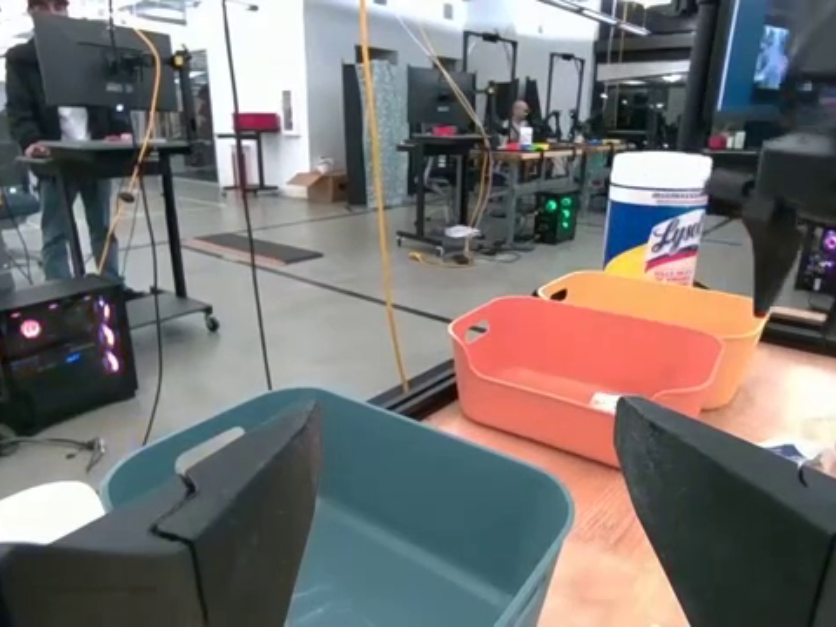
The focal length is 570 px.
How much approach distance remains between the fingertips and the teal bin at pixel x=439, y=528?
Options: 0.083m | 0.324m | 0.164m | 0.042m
0.164m
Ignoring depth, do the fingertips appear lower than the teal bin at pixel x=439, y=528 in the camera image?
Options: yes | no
no
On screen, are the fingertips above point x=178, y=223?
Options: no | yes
no
